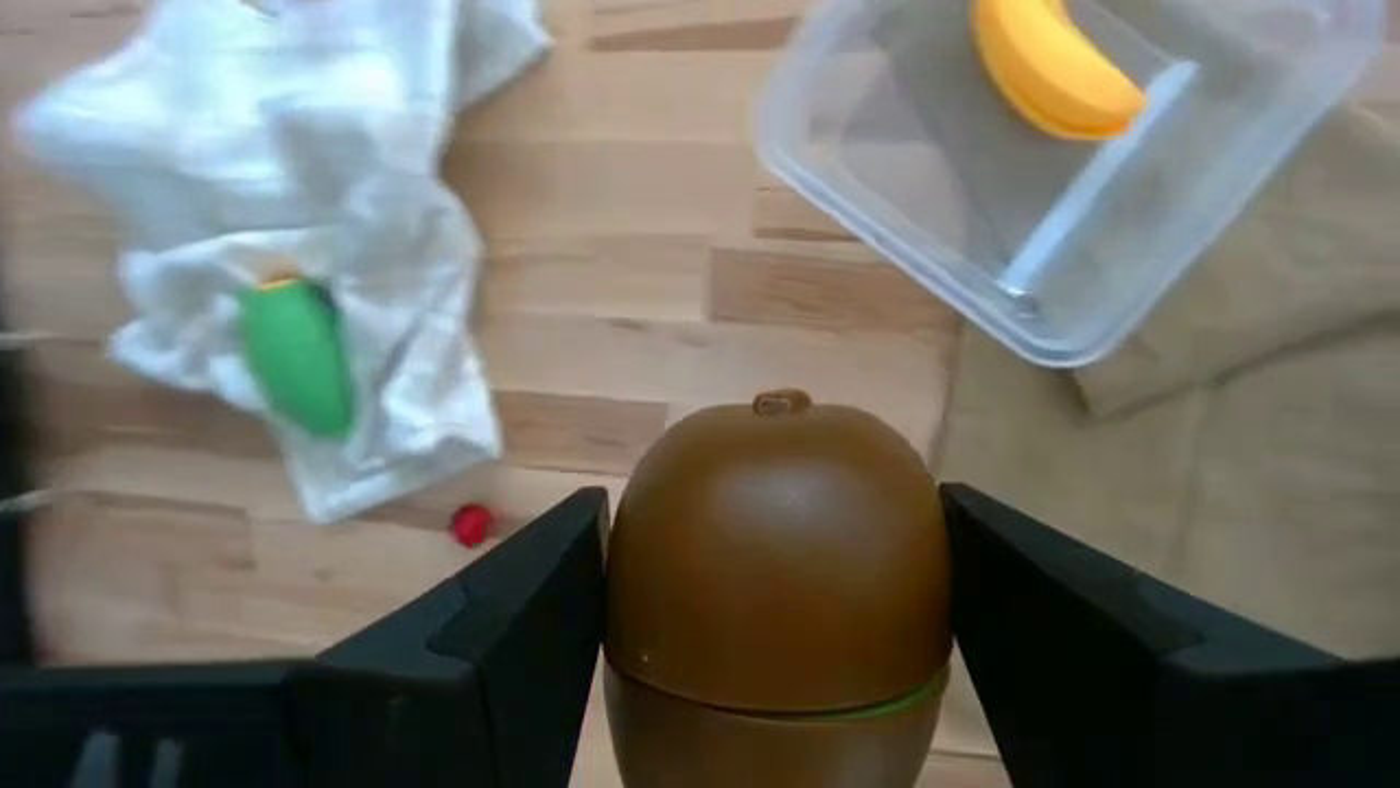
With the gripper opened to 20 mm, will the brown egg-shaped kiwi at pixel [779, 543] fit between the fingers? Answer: no
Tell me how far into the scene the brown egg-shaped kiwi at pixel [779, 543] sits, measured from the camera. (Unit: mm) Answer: 83 mm
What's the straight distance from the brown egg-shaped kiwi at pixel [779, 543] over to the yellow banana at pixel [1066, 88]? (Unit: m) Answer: 0.291 m
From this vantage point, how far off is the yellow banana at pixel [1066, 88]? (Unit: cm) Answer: 29.3 cm
